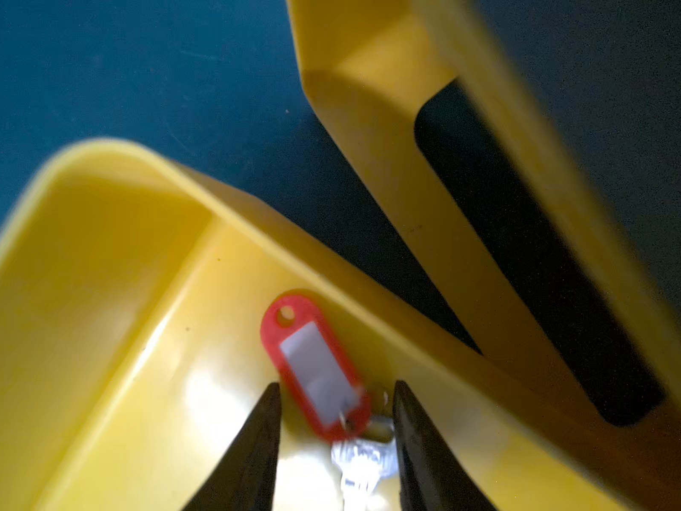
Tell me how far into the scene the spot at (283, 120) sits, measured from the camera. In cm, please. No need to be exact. around 10 centimetres
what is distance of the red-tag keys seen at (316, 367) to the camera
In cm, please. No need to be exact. around 10 centimetres
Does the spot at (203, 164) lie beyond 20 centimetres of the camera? nope
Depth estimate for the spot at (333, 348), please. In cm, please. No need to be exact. around 10 centimetres
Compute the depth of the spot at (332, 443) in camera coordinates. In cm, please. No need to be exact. around 10 centimetres
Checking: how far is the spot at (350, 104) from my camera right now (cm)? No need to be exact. around 10 centimetres
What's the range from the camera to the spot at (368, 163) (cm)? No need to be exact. around 10 centimetres
